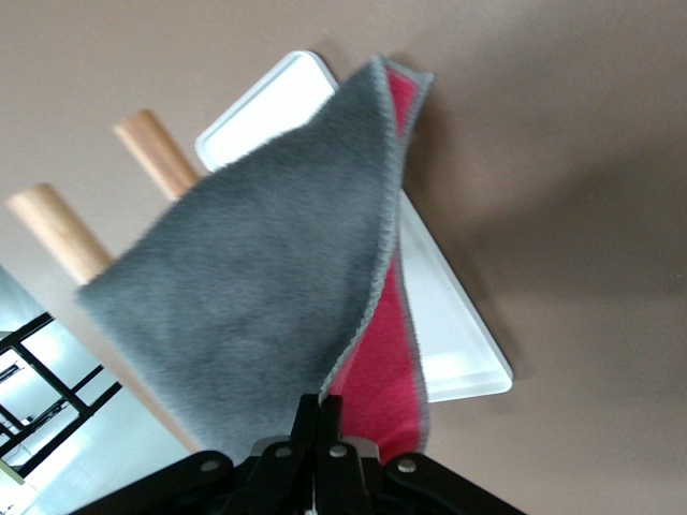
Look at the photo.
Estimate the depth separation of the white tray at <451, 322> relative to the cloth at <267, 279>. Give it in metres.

0.106 metres

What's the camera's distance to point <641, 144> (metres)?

0.177 metres

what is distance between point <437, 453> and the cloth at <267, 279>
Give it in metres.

0.263 metres

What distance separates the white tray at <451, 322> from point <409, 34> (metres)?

0.164 metres

